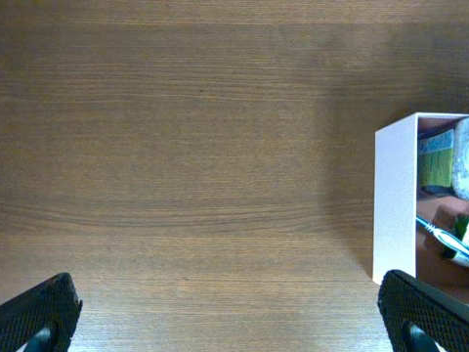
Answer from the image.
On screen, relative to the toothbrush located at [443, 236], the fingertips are lower.
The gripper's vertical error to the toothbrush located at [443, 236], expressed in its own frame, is 16cm down.
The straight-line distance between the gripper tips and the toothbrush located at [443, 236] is 37cm.
